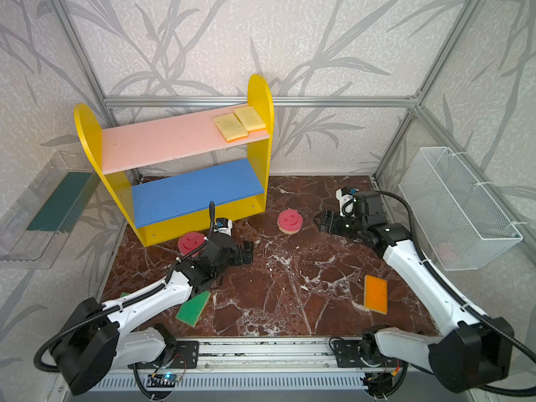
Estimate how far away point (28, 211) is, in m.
0.658
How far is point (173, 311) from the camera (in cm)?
83.5
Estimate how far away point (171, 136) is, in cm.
78.0
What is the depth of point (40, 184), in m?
0.695
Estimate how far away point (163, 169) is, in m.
1.259
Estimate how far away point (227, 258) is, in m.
0.649
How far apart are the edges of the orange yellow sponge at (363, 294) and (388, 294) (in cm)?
8.2
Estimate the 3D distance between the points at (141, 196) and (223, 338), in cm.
56.8
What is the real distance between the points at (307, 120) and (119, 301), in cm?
92.9
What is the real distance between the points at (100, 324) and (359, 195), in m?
0.618
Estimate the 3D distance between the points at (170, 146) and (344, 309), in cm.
76.8
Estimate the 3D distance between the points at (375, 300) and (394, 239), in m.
0.408
